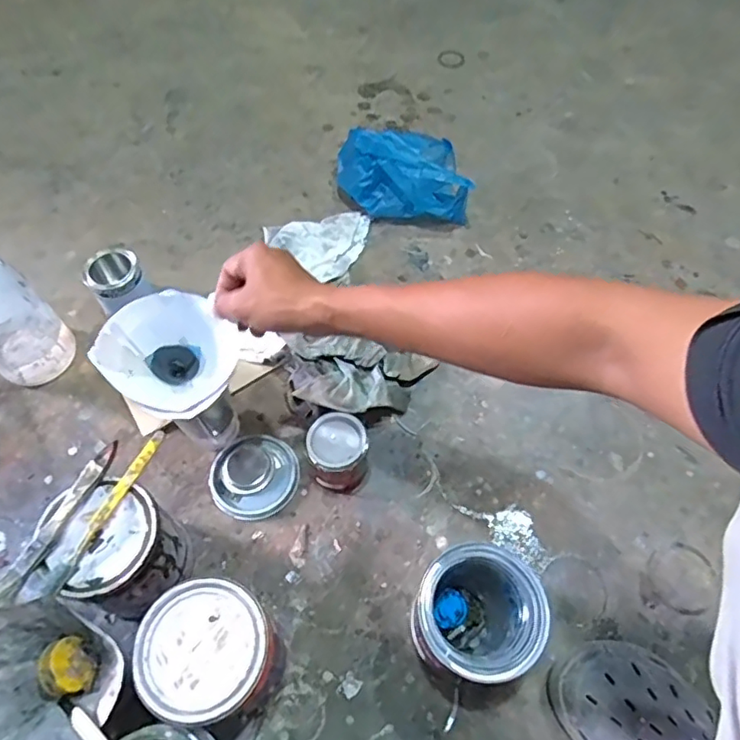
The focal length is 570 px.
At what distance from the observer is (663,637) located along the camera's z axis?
1.927ft

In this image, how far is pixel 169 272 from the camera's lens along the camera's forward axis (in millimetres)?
820

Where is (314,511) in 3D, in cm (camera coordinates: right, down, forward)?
(-6.3, 16.2, 64.9)

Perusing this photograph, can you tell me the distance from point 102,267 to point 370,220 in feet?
1.262

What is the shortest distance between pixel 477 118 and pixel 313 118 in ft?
0.952

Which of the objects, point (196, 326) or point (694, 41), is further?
point (694, 41)

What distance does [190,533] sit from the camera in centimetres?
63.3

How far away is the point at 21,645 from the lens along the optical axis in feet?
1.560

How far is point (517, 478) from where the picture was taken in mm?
671

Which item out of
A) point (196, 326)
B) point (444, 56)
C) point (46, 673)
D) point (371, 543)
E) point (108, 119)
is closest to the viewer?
point (46, 673)

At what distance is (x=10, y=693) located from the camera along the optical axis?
1.526 feet

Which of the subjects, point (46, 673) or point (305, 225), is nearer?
point (46, 673)

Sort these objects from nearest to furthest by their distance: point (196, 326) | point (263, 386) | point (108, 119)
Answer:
point (196, 326) < point (263, 386) < point (108, 119)

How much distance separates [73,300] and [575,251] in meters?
0.724

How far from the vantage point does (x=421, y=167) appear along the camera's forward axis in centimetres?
79.3

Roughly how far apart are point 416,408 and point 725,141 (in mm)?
757

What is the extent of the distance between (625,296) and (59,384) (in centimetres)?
67.5

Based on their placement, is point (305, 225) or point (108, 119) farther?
point (108, 119)

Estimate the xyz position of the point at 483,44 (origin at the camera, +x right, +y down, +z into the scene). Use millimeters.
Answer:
(220, -631, 1100)

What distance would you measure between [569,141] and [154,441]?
841mm

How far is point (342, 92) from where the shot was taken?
3.369 feet

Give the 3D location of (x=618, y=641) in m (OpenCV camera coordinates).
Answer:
(0.244, 0.267, 0.556)

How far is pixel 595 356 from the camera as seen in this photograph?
357mm
